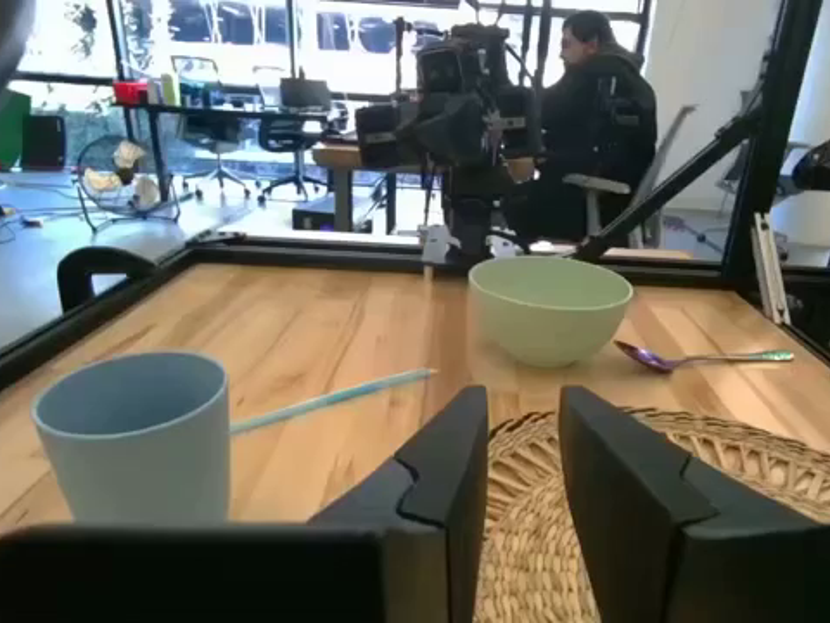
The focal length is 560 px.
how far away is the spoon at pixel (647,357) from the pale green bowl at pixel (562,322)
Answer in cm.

11.8 cm

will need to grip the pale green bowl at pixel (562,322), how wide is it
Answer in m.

0.135 m

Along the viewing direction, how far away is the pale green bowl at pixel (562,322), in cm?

47.8 cm

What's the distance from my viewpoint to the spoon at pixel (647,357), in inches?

21.4 in

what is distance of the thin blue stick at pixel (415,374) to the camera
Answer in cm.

50.4 cm

